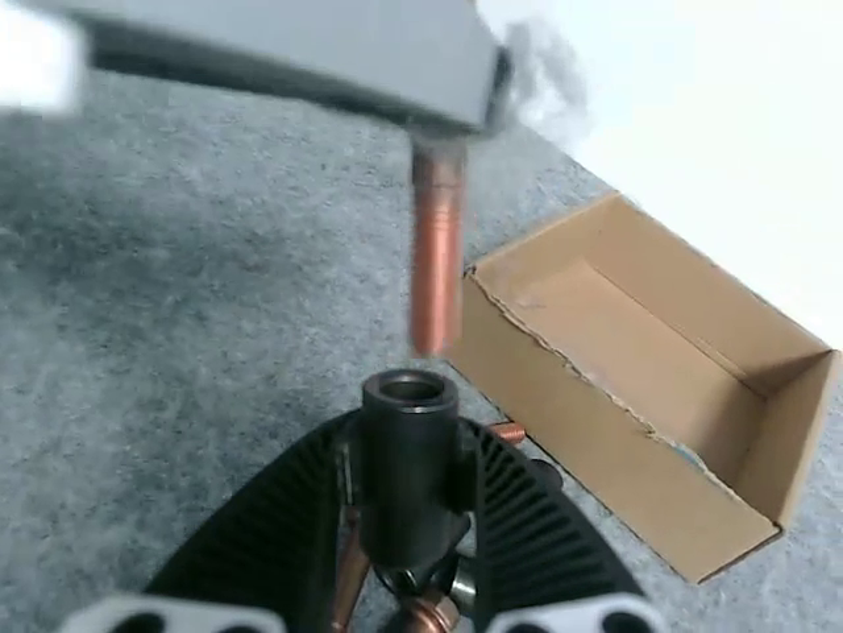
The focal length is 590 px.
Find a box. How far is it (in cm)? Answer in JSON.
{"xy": [632, 383], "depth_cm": 31.3}
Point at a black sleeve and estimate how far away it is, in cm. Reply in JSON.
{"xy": [408, 454], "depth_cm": 11.3}
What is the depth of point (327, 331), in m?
0.27
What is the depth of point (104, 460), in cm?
19.6
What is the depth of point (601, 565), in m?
0.08
